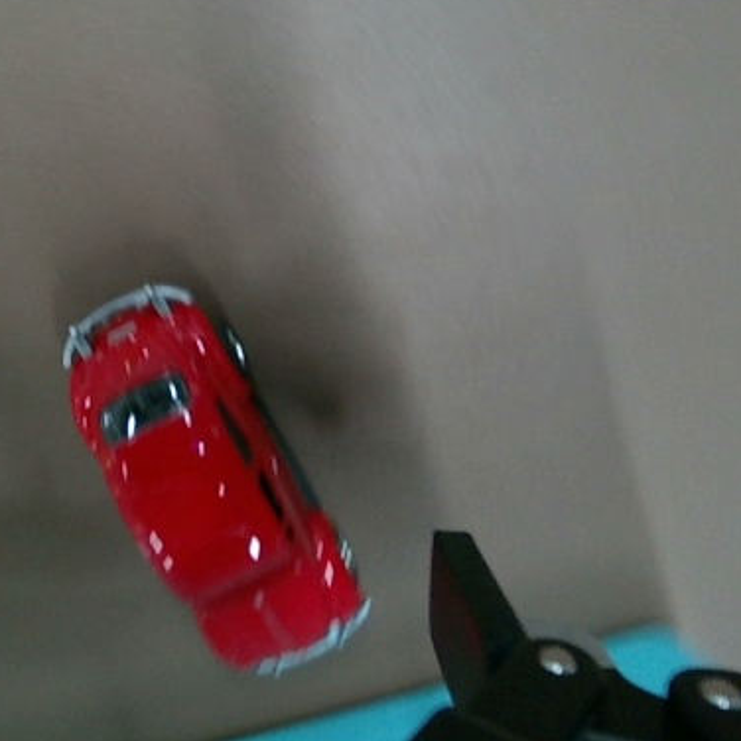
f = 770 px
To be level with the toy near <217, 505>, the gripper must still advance 0.5 in.
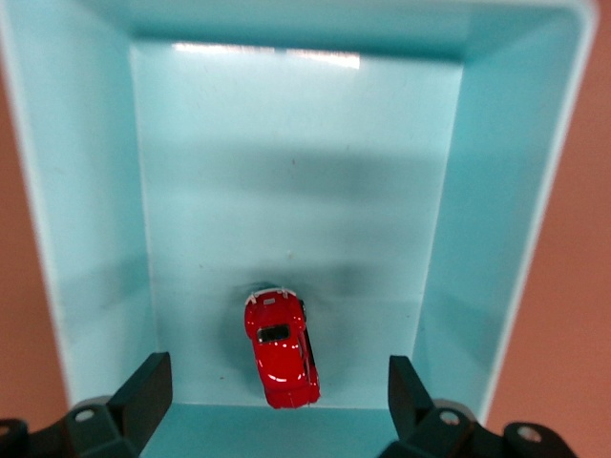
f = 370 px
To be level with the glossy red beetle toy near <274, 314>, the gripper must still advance 3.9 in.
